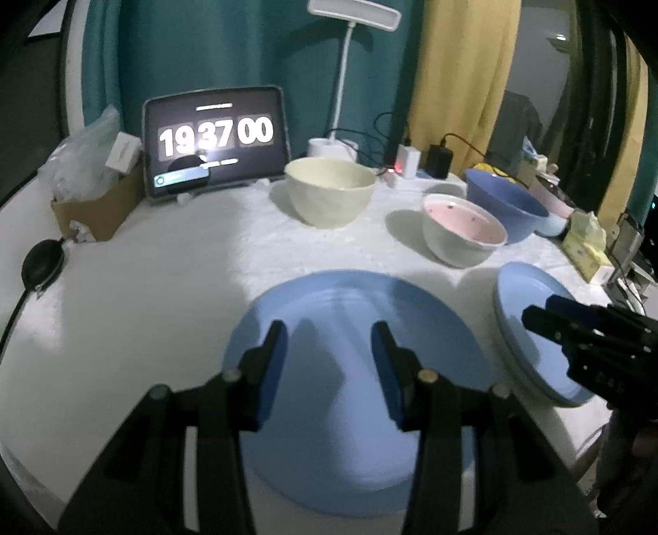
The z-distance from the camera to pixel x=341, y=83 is 35 cm.
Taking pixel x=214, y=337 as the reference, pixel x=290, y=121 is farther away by 23 cm.
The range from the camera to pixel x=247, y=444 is 11 cm.
